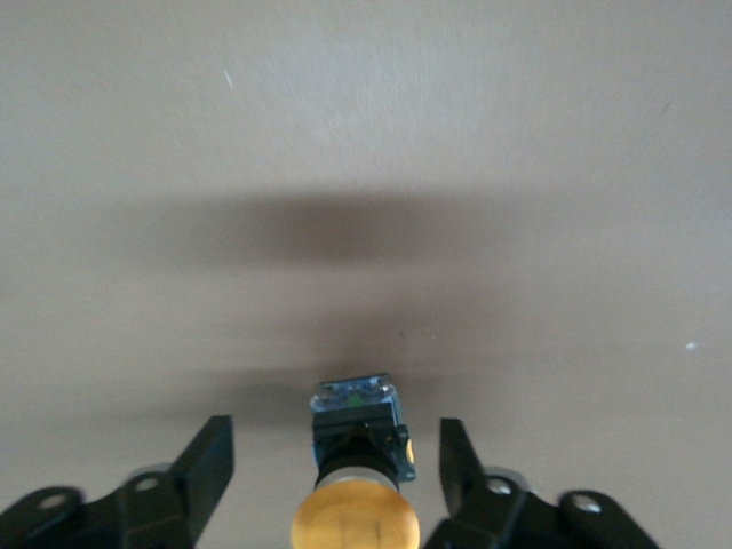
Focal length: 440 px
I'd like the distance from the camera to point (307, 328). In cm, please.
19.4
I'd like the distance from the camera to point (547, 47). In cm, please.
16.8
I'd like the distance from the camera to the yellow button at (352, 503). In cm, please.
12.3
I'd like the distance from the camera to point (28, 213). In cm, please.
18.0
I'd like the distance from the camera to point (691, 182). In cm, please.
18.1
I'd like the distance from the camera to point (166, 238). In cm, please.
18.4
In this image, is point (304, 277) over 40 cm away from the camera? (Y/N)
N.
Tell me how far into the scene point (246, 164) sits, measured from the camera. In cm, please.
17.7
